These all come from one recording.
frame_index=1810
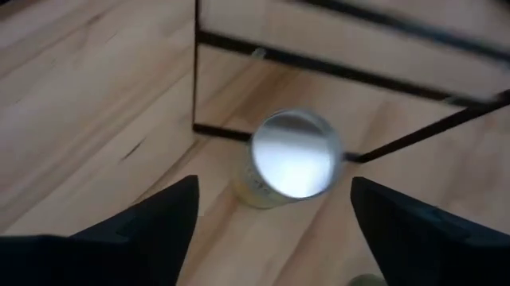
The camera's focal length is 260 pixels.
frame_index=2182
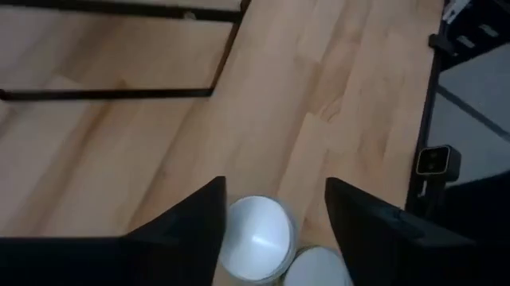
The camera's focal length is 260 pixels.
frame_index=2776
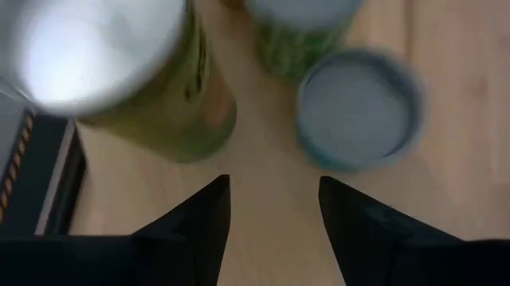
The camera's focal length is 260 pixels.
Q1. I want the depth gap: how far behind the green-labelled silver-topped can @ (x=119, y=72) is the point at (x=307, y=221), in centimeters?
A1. about 7.8 cm

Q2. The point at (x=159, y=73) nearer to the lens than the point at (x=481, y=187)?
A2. yes

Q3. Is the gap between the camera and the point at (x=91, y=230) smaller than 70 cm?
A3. yes

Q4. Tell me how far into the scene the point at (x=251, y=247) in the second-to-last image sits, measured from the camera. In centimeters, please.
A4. about 20.0 cm

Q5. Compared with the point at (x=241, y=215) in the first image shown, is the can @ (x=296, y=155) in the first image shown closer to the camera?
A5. yes

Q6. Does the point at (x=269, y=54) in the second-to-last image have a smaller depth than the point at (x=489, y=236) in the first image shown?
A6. no

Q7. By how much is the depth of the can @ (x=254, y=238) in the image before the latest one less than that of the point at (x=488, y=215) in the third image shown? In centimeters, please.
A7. 7.1 cm

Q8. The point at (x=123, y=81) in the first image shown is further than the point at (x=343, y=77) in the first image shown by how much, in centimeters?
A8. about 11.0 cm

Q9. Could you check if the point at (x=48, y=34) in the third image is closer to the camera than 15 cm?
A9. yes

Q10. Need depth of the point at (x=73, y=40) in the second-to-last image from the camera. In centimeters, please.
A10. about 27.6 cm

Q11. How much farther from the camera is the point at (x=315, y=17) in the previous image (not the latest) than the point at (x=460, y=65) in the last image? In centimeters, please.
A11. 8.4 cm

